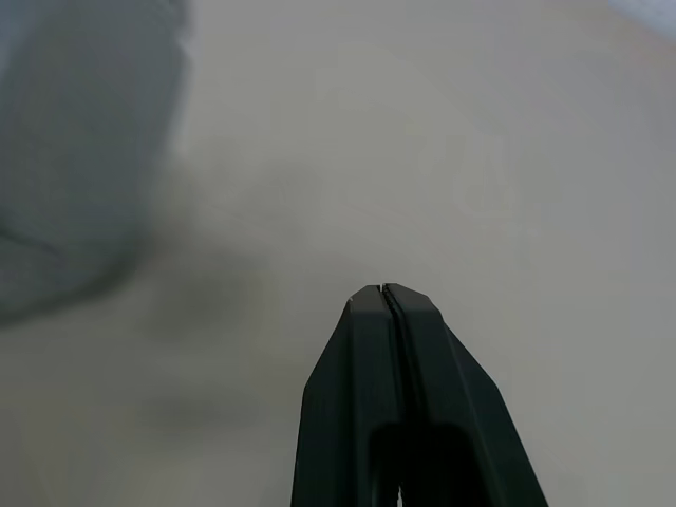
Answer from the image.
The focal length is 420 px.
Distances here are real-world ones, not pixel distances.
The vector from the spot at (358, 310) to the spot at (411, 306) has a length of 1 centimeter.
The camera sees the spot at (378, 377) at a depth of 6 centimeters.
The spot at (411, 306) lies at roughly 8 centimeters from the camera.
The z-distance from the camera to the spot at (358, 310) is 8 centimeters.
